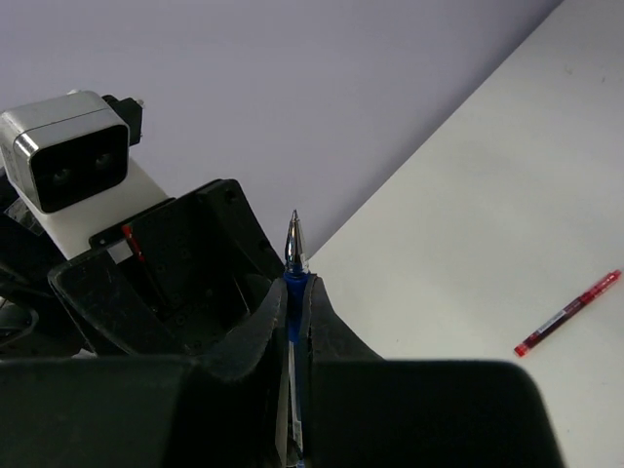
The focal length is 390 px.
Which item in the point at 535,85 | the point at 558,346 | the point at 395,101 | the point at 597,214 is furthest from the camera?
the point at 395,101

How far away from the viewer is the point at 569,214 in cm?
40.3

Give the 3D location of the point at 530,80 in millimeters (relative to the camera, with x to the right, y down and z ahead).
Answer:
(314, -227, 552)

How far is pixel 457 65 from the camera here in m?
0.625

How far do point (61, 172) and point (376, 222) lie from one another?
0.505 meters

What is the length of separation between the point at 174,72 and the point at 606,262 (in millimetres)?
549

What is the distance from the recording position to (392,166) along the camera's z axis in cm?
68.3

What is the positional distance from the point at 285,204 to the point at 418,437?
641 millimetres

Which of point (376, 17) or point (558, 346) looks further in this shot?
point (376, 17)

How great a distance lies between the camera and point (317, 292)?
125 mm

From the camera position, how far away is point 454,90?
644mm

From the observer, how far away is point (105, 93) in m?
0.508

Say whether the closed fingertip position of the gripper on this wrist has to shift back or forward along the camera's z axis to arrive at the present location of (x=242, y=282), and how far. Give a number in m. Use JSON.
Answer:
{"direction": "forward", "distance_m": 0.055}

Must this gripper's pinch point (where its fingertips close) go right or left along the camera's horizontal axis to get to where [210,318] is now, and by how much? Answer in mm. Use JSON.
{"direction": "left", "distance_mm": 49}

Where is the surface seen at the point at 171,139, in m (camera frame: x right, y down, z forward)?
(-0.209, -0.142, 0.562)

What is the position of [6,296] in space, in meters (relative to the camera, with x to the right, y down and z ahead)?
(-0.193, 0.038, 0.239)

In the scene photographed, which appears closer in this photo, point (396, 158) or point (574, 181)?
point (574, 181)

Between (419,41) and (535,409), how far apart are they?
2.158ft

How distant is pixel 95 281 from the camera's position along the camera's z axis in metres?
0.155

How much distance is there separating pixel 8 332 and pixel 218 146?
39.1cm

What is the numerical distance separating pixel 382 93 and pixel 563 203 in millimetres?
320

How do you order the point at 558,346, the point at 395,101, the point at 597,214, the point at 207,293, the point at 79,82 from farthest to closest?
1. the point at 395,101
2. the point at 79,82
3. the point at 597,214
4. the point at 558,346
5. the point at 207,293

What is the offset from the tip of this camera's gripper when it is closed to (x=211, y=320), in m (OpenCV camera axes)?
(-0.048, 0.024, 0.052)

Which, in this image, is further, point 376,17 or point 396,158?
point 396,158

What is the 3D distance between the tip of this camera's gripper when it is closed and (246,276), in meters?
0.060

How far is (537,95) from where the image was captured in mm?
528

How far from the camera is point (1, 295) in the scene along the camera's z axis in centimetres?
23.6
